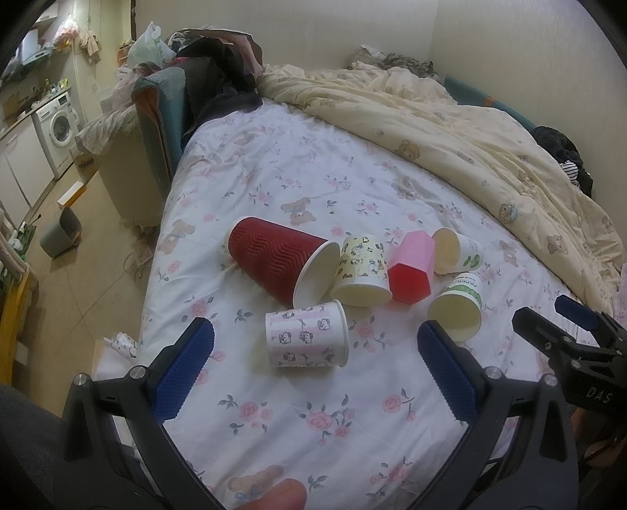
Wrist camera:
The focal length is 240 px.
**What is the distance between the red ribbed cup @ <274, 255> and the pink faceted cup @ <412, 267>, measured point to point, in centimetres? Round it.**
about 16 cm

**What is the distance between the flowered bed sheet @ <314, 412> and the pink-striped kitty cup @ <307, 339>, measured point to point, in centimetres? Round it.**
about 8 cm

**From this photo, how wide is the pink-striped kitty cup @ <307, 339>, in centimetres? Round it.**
about 7 cm

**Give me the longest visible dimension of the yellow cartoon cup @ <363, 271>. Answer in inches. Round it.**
about 3 in

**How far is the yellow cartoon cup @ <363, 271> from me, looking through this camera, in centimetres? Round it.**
about 25 cm

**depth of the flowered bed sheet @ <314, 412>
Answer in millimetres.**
about 202 mm

